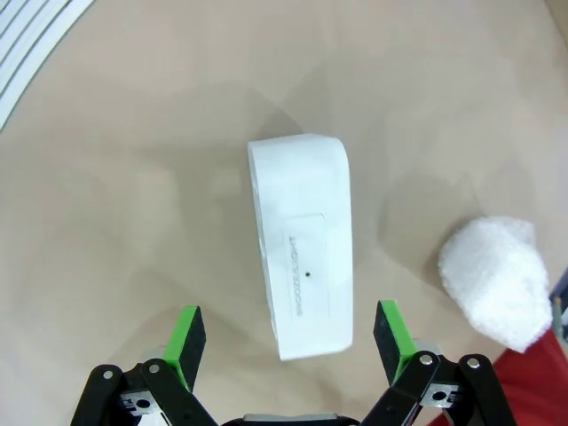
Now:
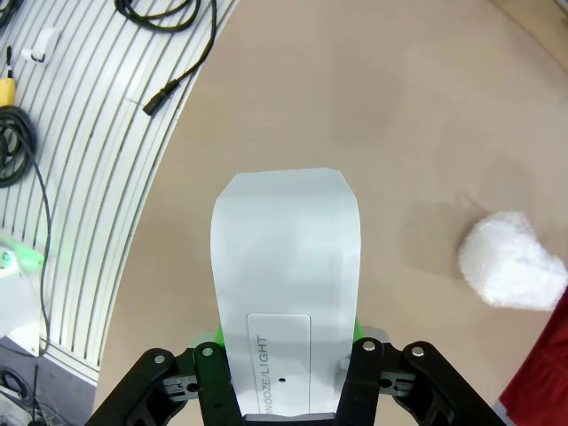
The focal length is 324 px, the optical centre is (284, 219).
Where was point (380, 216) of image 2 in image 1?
[365, 167]
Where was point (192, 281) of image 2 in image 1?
[78, 176]
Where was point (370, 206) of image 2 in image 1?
[357, 147]
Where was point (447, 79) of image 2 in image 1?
[488, 46]
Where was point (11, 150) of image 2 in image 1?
out of view
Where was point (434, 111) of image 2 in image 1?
[465, 70]
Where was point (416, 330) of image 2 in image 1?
[359, 334]
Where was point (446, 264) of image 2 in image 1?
[422, 260]
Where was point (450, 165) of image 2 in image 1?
[464, 140]
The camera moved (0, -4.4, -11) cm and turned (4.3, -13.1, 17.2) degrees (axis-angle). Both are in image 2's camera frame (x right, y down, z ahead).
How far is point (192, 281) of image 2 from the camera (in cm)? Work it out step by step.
Same point in image 1: (78, 176)
Lens distortion: too large to triangulate
Estimated depth: about 33.5 cm
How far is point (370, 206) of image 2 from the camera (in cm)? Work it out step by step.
Same point in image 1: (357, 147)
Lens distortion: small
Without the rotation = (357, 147) rotated by (-4.3, 13.1, -17.2) degrees = (414, 137)
Disparity in y = 137 - 206 = -69 px
Pixels from centre = 137 - 219 = -82 px
Depth = (focal length * move down - pixels from centre * move ahead) / disparity = (324 * (-4.4) - (-82) * (-11)) / (-69) = (-1425.6 - 902) / (-69) = -2327.6 / (-69) = 33.7 cm
